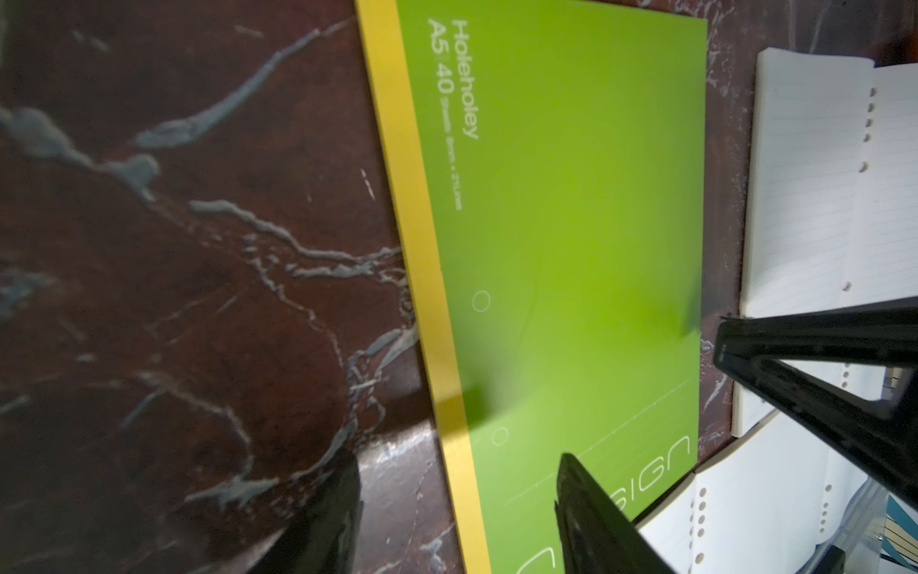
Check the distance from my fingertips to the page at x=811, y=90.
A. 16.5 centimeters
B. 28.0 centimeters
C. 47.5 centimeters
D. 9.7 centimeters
B.
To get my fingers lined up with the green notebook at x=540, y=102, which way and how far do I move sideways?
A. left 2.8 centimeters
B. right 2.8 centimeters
B.
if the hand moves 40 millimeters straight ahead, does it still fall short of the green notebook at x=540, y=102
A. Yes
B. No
A.
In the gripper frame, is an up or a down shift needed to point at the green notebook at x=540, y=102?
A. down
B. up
B.
